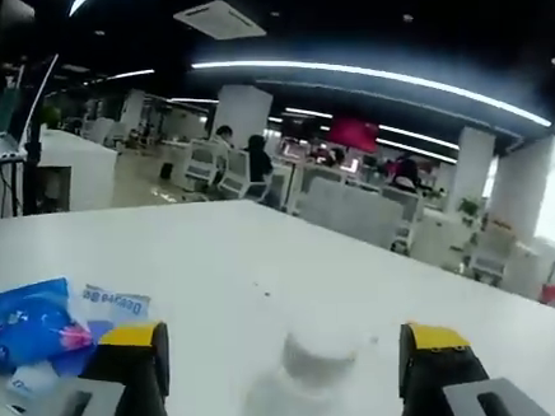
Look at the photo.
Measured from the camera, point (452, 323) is 0.45 m away.
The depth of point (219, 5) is 2.50 m.
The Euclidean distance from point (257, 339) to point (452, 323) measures 0.41 m.
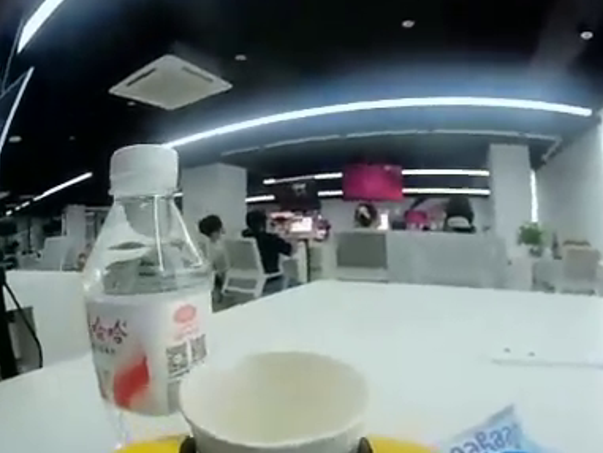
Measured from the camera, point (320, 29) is 2.62 m away.
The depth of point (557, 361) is 0.29 m.
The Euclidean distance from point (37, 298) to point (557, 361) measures 1.95 m.
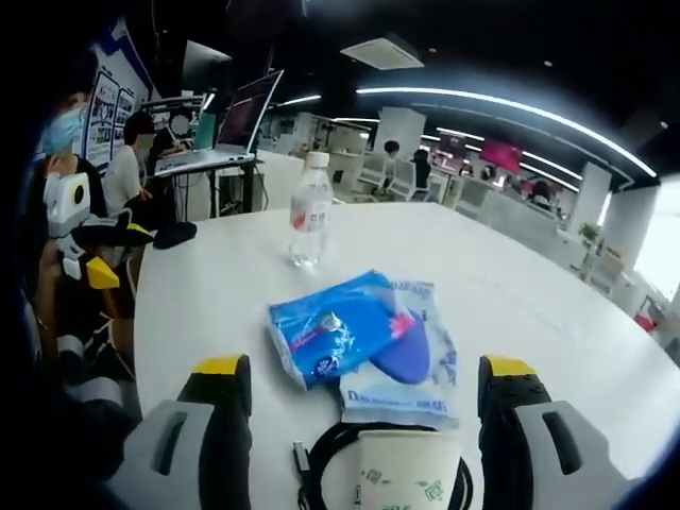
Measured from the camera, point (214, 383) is 0.07 m away.
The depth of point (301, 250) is 0.34 m.
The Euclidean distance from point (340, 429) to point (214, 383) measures 0.12 m.
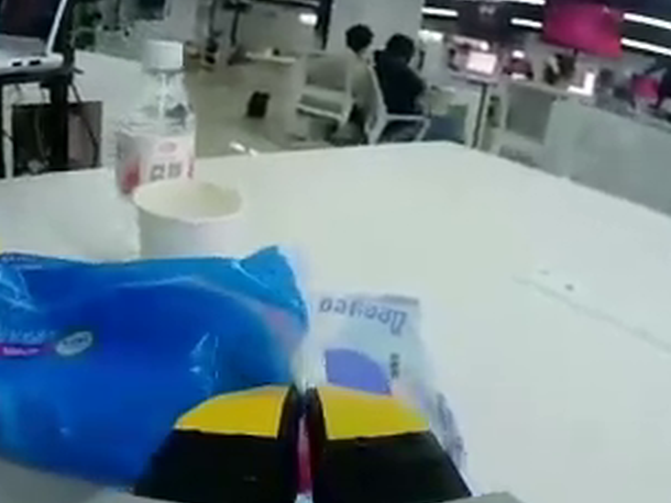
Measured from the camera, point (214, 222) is 0.26 m away.
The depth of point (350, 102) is 3.39 m.
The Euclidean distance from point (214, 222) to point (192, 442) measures 0.19 m.
